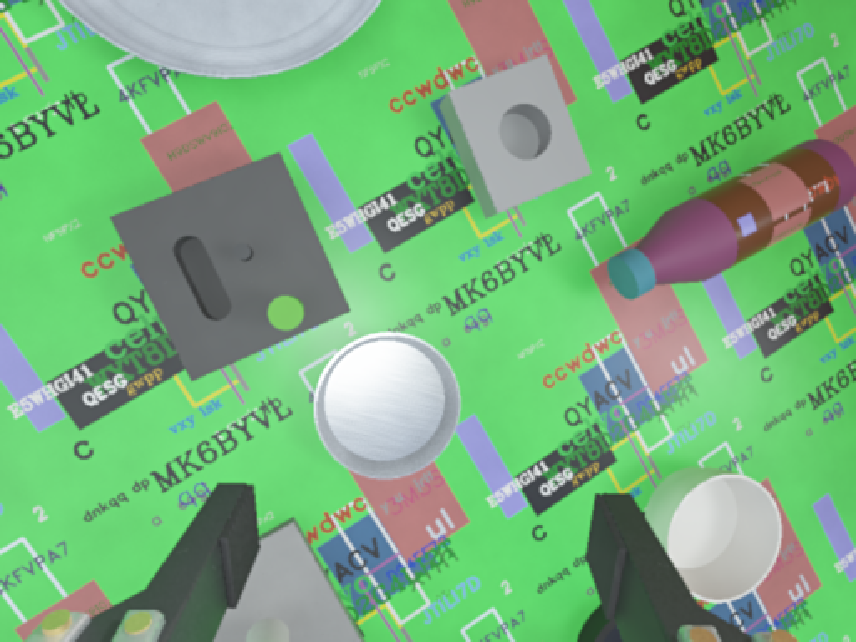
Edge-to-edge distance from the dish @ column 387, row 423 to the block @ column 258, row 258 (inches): 0.7
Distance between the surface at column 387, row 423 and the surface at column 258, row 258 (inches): 5.0
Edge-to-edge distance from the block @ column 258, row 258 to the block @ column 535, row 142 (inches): 4.1
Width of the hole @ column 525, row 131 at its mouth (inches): 1.3
